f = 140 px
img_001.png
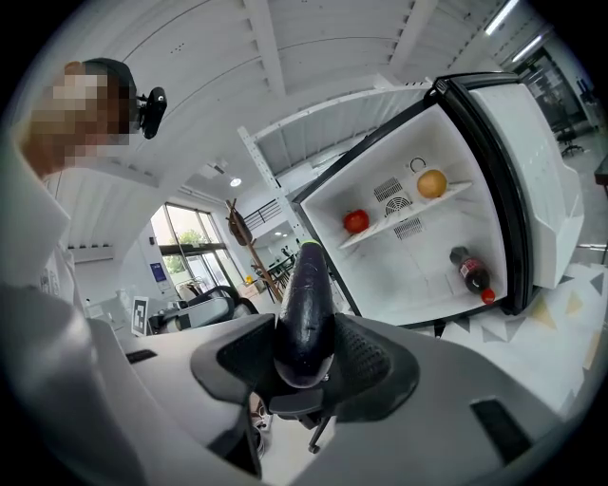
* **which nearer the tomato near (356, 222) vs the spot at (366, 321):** The spot at (366, 321)
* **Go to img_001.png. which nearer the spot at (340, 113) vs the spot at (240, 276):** The spot at (340, 113)
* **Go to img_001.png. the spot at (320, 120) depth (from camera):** 84.1 centimetres
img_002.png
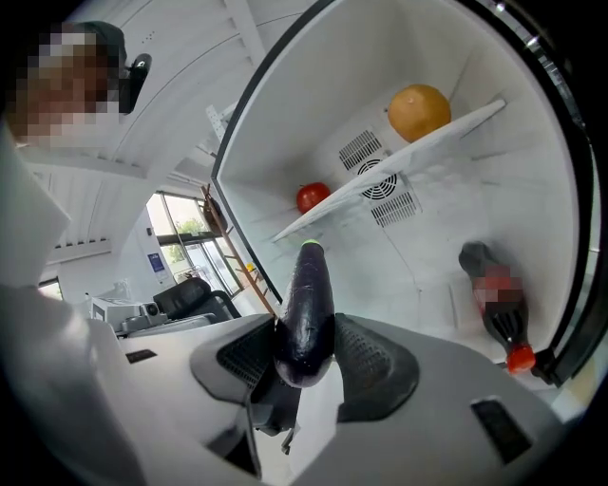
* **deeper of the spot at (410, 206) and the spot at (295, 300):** The spot at (410, 206)
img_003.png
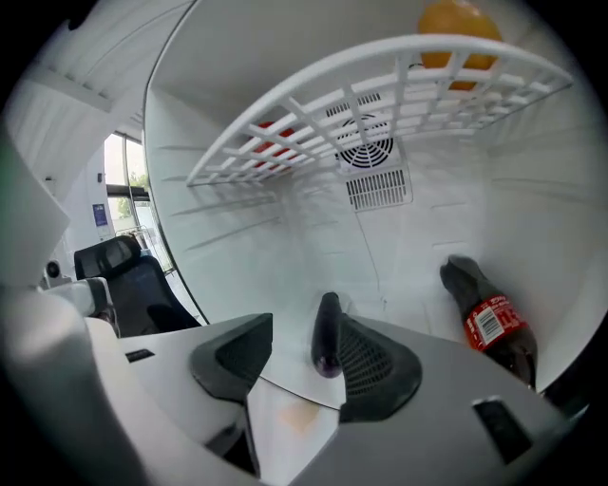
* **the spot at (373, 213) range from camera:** 21.0 centimetres
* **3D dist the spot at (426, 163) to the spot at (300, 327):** 32.7 centimetres
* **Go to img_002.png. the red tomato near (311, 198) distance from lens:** 29.1 centimetres
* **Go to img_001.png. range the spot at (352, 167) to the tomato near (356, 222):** 19.2 centimetres
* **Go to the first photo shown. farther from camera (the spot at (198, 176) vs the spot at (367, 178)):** The spot at (198, 176)
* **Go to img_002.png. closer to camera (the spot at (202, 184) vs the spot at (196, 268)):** The spot at (196, 268)
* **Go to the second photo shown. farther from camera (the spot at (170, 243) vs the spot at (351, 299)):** The spot at (170, 243)
